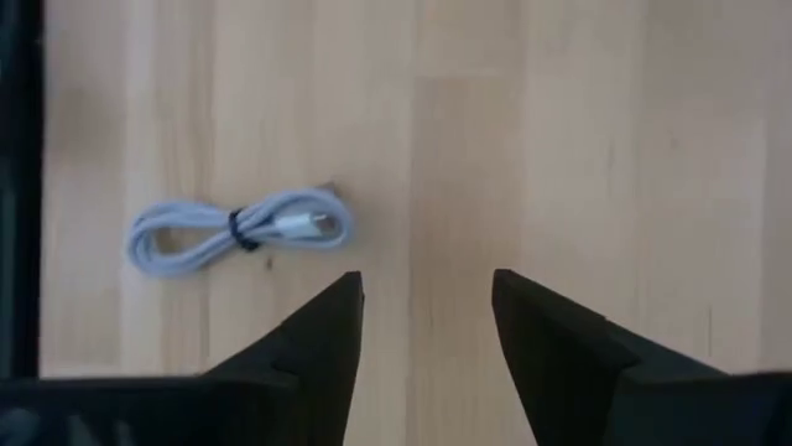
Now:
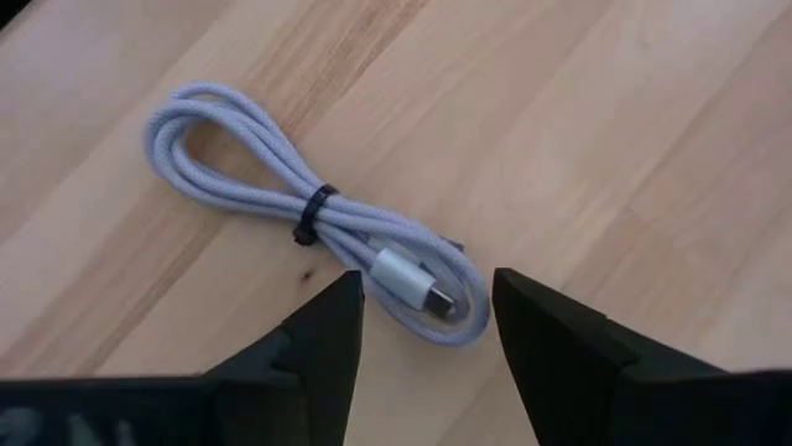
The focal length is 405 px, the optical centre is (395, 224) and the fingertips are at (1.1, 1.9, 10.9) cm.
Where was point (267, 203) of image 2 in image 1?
[213, 246]
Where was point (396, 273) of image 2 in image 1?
[292, 225]
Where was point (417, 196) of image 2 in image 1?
[291, 173]
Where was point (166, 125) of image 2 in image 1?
[141, 245]
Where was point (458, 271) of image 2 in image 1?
[320, 200]
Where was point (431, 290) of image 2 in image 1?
[312, 219]
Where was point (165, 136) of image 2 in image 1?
[142, 254]
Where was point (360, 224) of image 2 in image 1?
[262, 214]
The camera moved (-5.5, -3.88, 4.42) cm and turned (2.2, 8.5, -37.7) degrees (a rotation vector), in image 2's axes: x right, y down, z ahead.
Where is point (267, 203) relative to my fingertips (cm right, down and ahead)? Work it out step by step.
Same point in image 1: (213, 246)
Lens distortion: small
Corrected for the turn = (213, 246) rotated by (-2.2, -8.5, 37.7) degrees = (162, 118)
Disparity in x = 162 - 267 = -105 px
Pixels from centre = 162 - 395 = -233 px
Depth = (focal length · move right - pixels from centre · move ahead) / disparity = (405 · (-5.5) - (-233) · 4.42) / (-105) = (-2227.5 - (-1029.86)) / (-105) = -1197.64 / (-105) = 11.4 cm
Right of the camera = (x - centre x) · depth / focal length = (267 - 395) · 11.4 / 405 = -3.6 cm
Down from the camera = (y - centre y) · depth / focal length = (203 - 224) · 11.4 / 405 = -0.6 cm
From the fingertips = (right, down, depth) - fingertips = (-3.6, -0.6, 11.4) - (1.1, 1.9, 10.9) = (-4.7, -2.5, 0.5) cm
Between the fingers? no
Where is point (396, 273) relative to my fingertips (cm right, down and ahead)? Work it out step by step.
Same point in image 1: (292, 225)
Lens distortion: small
Corrected for the turn = (292, 225) rotated by (-2.2, -8.5, 37.7) degrees = (247, 154)
Disparity in x = 247 - 396 = -149 px
Pixels from centre = 247 - 395 = -148 px
Depth = (focal length · move right - pixels from centre · move ahead) / disparity = (405 · (-5.5) - (-148) · 4.42) / (-149) = (-2227.5 - (-654.16)) / (-149) = -1573.34 / (-149) = 10.6 cm
Right of the camera = (x - centre x) · depth / focal length = (396 - 395) · 10.6 / 405 = 0.0 cm
Down from the camera = (y - centre y) · depth / focal length = (273 - 224) · 10.6 / 405 = 1.3 cm
From the fingertips = (right, down, depth) - fingertips = (0.0, 1.3, 10.6) - (1.1, 1.9, 10.9) = (-1.1, -0.6, -0.3) cm
Between the fingers? yes
